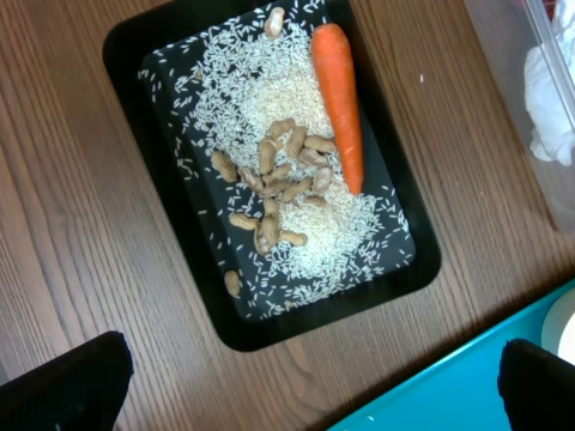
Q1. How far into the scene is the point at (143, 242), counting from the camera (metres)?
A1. 0.349 metres.

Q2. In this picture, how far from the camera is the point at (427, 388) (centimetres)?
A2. 33.8 centimetres.

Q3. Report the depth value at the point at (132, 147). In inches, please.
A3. 13.5 inches.

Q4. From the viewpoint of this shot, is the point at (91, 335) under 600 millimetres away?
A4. Yes.

